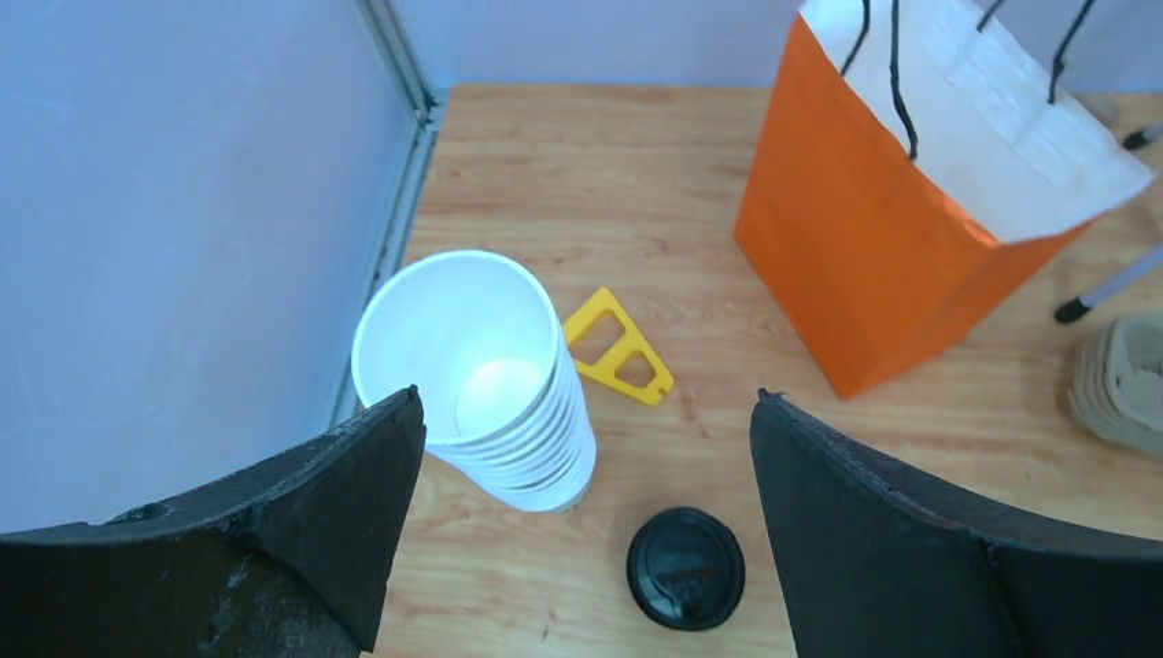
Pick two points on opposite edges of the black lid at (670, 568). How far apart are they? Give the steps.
True size ~ 9.3 cm
Endpoints: (627, 568), (744, 568)
Size in pixels = 744 - 627 = 117 px
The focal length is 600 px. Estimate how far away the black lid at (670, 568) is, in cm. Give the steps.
Depth = focal length * true size / size in pixels = 600 * 9.3 / 117 = 47.7 cm
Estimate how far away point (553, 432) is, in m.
0.288
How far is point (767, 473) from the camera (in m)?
0.135
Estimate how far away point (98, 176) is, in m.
0.374
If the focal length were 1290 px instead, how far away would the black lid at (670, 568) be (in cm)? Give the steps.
Depth = focal length * true size / size in pixels = 1290 * 9.3 / 117 = 102.5 cm
